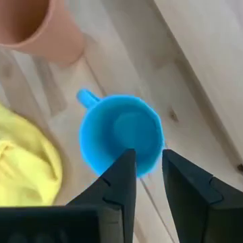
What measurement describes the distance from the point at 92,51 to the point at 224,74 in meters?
0.187

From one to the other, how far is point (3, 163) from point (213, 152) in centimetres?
30.2

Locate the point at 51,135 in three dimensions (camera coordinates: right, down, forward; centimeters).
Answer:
(-10.5, 2.1, 34.0)

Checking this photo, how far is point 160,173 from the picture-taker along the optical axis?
30.8 cm

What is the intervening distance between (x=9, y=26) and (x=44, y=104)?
0.120 meters

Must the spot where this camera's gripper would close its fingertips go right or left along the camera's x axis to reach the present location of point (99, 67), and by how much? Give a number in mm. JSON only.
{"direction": "left", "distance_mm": 48}

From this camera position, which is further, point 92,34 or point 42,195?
point 92,34

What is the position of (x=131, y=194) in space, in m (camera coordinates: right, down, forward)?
(0.003, 0.025, 0.075)

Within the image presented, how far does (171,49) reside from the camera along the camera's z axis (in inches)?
12.01

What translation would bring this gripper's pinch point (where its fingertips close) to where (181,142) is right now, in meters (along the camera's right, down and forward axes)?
(0.066, 0.010, 0.194)

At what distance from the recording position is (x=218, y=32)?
0.820 ft

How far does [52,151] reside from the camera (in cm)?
31.8

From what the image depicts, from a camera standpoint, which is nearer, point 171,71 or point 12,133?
point 171,71

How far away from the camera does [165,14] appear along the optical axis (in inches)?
10.40

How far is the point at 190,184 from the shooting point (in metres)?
0.072

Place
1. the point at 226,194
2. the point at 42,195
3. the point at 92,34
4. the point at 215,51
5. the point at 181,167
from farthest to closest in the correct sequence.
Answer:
1. the point at 92,34
2. the point at 42,195
3. the point at 215,51
4. the point at 181,167
5. the point at 226,194

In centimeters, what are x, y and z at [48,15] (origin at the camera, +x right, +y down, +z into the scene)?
(-6.7, -9.9, 20.8)

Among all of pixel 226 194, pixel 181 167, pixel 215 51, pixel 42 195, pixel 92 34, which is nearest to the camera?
pixel 226 194

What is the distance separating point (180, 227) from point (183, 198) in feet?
0.042

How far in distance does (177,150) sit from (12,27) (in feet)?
0.842

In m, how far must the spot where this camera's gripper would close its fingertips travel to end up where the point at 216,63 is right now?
0.190

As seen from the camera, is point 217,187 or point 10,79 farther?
point 10,79

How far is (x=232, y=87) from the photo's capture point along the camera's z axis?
0.806ft

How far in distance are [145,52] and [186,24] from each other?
0.236 ft

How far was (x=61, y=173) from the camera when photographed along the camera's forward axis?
312 mm

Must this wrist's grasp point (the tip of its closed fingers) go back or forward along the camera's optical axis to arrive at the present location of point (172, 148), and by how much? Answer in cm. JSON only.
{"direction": "forward", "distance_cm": 19.6}

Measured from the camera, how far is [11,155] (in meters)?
0.317
